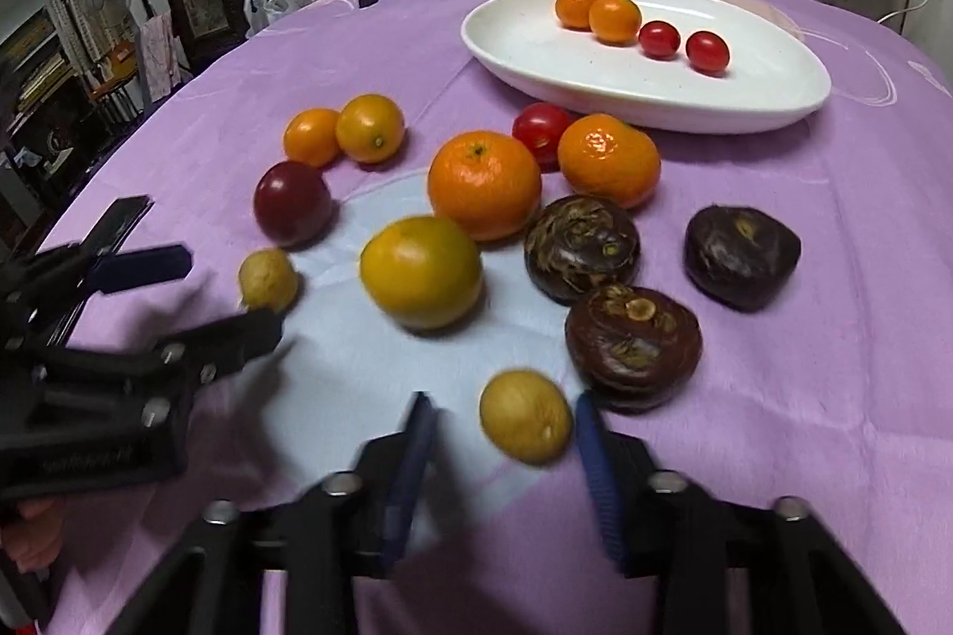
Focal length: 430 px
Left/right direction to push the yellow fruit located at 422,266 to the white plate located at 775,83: right.
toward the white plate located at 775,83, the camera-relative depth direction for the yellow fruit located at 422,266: farther
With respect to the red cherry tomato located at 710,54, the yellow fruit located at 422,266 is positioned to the left in the frame.
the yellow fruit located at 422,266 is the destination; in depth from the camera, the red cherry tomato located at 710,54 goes closer
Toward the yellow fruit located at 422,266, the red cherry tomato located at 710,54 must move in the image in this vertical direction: down.
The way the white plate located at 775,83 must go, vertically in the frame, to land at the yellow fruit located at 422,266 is down.
